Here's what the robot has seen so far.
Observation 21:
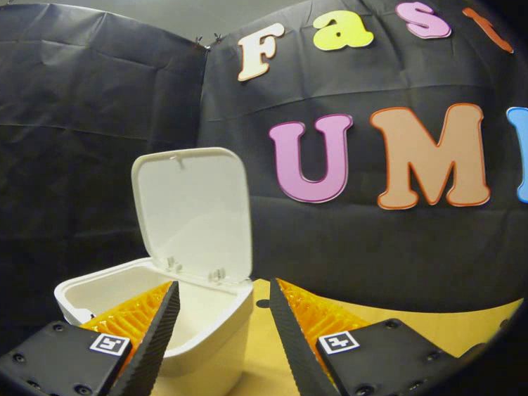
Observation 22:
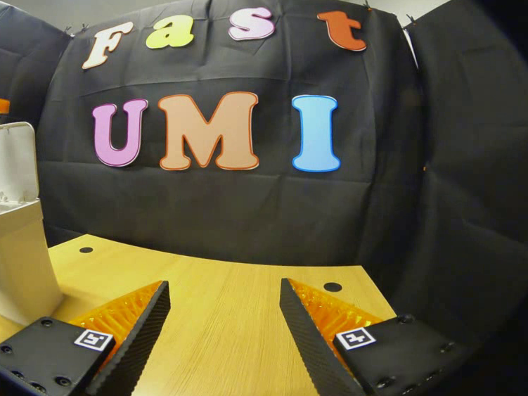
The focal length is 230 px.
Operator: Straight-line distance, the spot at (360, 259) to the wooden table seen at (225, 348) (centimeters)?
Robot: Roughly 61.8 cm
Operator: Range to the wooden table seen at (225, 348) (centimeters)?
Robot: Roughly 32.8 cm
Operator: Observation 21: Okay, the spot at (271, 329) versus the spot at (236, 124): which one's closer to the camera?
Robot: The spot at (271, 329)
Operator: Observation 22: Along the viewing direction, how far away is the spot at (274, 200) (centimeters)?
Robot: Roughly 76.0 cm
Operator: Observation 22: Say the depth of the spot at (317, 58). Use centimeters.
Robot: Roughly 70.0 cm
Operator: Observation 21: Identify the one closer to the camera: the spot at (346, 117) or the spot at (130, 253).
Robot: The spot at (346, 117)
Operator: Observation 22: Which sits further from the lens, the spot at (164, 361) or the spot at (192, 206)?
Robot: The spot at (192, 206)
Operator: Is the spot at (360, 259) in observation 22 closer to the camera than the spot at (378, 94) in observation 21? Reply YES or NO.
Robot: NO
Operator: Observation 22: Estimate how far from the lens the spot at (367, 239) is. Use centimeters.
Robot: Roughly 76.9 cm
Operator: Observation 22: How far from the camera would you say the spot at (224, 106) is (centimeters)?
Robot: Roughly 73.2 cm
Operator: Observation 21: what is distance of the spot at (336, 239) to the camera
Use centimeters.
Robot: Roughly 69.5 cm
